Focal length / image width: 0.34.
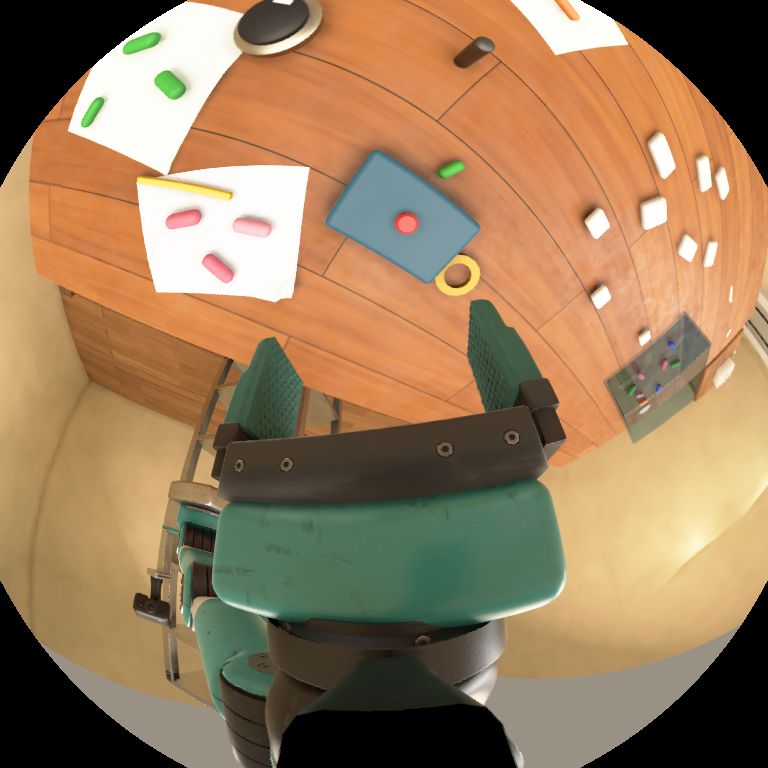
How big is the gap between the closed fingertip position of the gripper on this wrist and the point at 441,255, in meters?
0.23

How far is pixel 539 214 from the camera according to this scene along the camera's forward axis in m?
0.26

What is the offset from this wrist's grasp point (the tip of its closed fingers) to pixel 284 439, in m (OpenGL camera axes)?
(-0.025, -0.036, 0.057)

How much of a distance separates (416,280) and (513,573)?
1.209 ft

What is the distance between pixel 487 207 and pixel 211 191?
35.4cm

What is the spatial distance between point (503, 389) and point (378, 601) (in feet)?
0.25

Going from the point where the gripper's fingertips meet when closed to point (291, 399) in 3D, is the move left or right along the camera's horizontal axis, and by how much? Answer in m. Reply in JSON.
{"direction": "left", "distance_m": 0.044}

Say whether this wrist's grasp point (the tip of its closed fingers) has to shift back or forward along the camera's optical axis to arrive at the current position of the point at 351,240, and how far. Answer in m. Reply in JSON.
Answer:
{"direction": "forward", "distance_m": 0.173}

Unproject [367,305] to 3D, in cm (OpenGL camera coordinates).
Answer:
(-2.5, 12.0, -38.6)

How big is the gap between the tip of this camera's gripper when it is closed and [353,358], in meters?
0.35

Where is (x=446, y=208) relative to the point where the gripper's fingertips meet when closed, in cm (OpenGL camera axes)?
(7.5, 17.9, -11.2)

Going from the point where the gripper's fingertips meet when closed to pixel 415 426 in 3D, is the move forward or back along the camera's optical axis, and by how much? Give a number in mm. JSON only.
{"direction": "back", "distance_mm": 62}

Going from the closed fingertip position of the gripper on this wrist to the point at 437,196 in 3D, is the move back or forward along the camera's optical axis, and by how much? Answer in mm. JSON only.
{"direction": "forward", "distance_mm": 101}

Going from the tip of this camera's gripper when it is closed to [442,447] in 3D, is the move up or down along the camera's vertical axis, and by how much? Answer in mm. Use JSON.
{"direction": "down", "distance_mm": 35}

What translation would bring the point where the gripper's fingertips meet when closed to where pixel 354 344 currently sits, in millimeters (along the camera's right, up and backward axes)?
(-47, 49, -317)

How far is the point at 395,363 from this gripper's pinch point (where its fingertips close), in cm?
36.0

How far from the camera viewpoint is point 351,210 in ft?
0.80

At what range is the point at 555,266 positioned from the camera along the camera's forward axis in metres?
0.32

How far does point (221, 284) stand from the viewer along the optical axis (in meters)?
0.33

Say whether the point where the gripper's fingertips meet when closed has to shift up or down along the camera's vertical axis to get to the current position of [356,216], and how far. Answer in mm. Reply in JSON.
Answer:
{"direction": "up", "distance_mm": 168}
